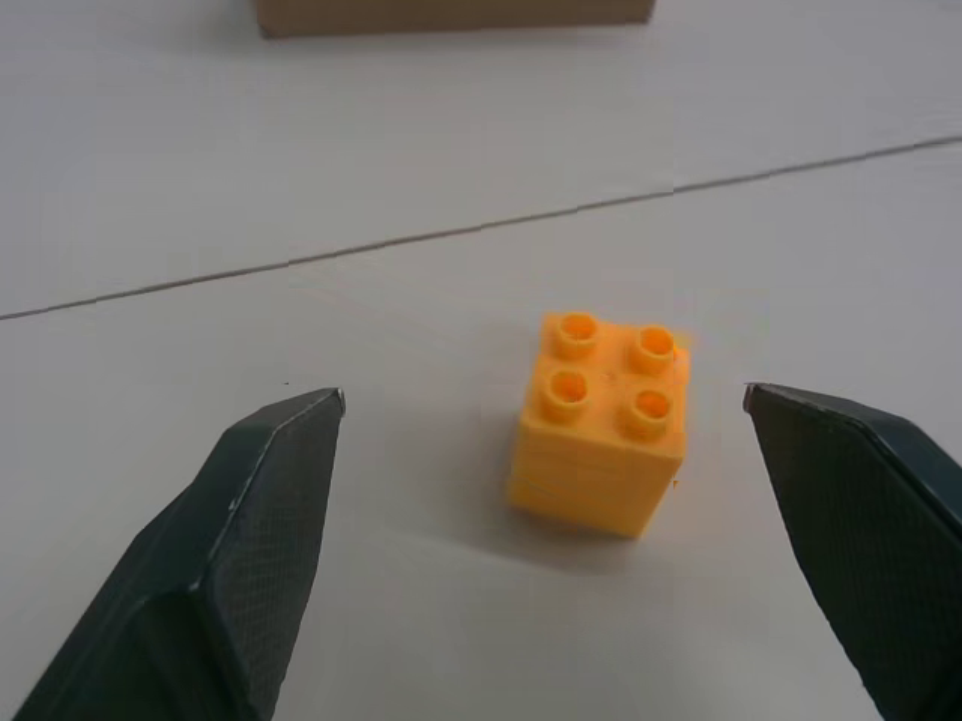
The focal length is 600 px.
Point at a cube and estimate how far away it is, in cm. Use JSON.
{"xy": [600, 425], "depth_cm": 10.6}
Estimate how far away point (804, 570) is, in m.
0.081
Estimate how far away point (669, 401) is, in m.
0.107
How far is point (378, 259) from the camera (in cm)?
17.9
